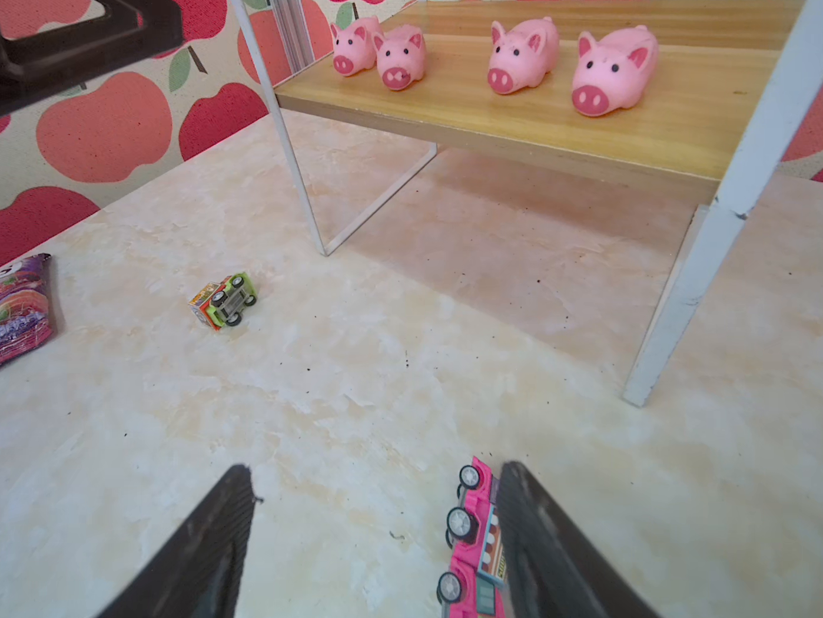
> I need to point straight at the pink truck @ 474,534. How much left/right, how much up/down? Reply in plain English.
To center the pink truck @ 474,534 on the tool axis, the gripper moves 0.052 m to the right and 0.117 m down.
> Need the left-right offset of the yellow-green truck @ 224,301 wrt the fingertips. Reply in plain English.
Compared with the fingertips, the yellow-green truck @ 224,301 sits off to the side by 0.136 m to the left.
> How far does the pink truck @ 474,534 lie from the point of view of this shot? Reply in plain English.
The camera's distance to the pink truck @ 474,534 comes out to 0.201 m.
> Distance the end effector must still advance to come level with the yellow-green truck @ 224,301? Reply in plain English.
The axial distance from the jaws to the yellow-green truck @ 224,301 is 0.244 m.
